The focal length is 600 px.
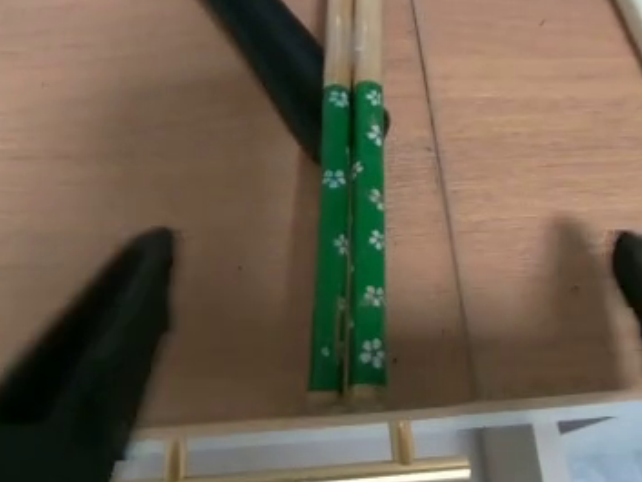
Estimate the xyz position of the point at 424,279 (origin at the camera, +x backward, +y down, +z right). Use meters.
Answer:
(-0.149, 0.010, 0.026)

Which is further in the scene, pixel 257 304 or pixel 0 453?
pixel 257 304

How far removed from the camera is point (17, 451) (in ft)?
0.24

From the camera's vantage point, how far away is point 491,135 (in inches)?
6.46

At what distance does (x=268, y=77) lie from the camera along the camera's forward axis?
0.540ft

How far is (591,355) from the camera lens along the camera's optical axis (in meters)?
0.14

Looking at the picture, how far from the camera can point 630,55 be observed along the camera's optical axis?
172 mm

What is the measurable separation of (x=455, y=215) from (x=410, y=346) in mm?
37

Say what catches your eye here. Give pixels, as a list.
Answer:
- chopsticks (355, 210)

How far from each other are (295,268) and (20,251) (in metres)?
0.07

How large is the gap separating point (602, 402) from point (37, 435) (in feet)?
0.40

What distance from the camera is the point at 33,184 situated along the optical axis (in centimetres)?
16.2

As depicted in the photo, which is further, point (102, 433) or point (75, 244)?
point (75, 244)

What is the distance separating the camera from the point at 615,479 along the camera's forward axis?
0.84m

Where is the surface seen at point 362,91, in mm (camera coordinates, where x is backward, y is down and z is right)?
(-153, -38, 11)

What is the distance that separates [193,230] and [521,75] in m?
0.10

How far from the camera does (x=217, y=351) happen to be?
144 mm
